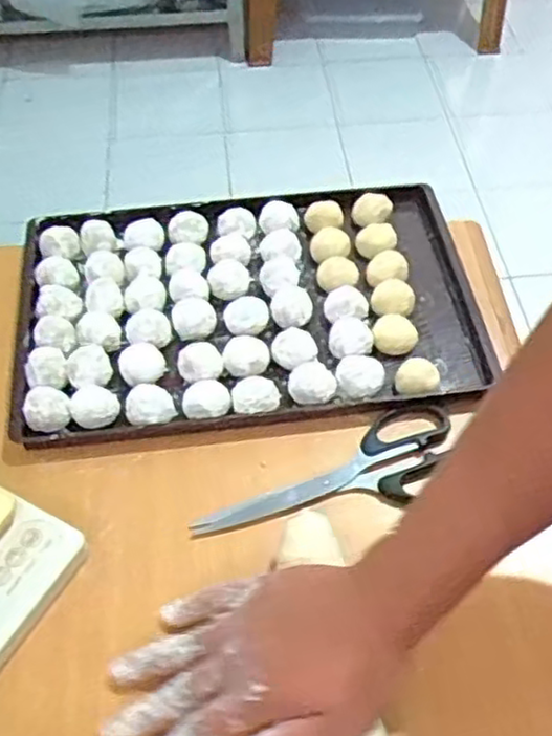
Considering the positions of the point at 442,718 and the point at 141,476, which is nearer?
the point at 442,718

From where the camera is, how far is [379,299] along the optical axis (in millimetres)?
650

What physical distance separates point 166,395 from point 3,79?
2013 mm

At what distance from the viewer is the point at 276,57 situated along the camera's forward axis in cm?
235.7

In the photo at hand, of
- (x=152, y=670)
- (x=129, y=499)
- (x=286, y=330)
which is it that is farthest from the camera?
(x=286, y=330)

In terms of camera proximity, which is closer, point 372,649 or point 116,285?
point 372,649

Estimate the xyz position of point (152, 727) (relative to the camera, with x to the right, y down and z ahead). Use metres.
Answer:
(-0.071, 0.206, 0.442)

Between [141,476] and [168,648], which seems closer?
[168,648]

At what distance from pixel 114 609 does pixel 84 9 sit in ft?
6.729

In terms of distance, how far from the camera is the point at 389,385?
1.956ft

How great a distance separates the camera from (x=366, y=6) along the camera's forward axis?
7.567 ft

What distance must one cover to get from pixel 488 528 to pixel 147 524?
0.242 m

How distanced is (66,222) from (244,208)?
0.165 meters

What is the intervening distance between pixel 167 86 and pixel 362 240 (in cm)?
173.8

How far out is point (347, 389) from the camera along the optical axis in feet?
1.943

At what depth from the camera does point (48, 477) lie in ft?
1.845

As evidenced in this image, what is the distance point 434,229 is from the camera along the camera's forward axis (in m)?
0.705

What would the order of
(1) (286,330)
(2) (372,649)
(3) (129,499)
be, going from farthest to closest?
(1) (286,330) → (3) (129,499) → (2) (372,649)

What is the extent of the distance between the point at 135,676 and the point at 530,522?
9.87 inches

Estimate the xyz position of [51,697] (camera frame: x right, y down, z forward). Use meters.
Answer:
(-0.138, 0.203, 0.477)

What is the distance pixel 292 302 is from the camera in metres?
0.640

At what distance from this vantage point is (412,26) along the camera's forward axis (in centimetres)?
237.7

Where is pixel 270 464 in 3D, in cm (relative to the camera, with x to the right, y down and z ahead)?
(-0.4, 7.2, 56.9)
